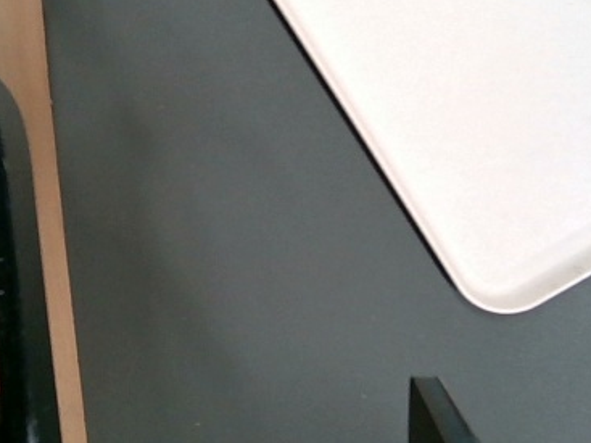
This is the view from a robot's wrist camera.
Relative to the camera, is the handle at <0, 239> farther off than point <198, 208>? nope
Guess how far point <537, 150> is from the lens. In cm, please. 38.8 cm
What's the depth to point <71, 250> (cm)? 41.0 cm
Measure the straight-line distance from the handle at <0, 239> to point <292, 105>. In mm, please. 285 mm
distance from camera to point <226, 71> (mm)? 381 mm
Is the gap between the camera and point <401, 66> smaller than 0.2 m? nope
